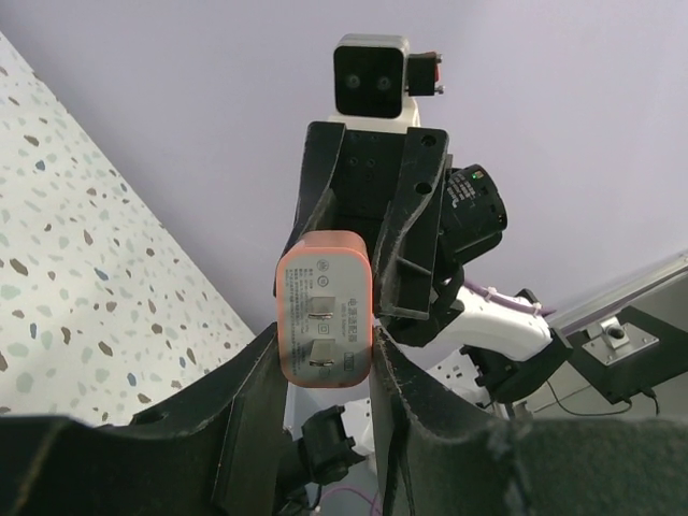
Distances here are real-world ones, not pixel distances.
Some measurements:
dist the point at (378,274) to the point at (169,152): 636 millimeters
d(the point at (549,51), the point at (441,454)): 783 millimeters
measured distance the point at (646,147) to the point at (510,244): 292 millimeters
closer to camera (the point at (538,87) vs the point at (510,244)): the point at (538,87)
which nearer the point at (378,274) or the point at (549,51): the point at (378,274)
the point at (646,147) z-depth: 751 millimeters
closest to lens, the point at (441,454) or the point at (169,152): the point at (441,454)
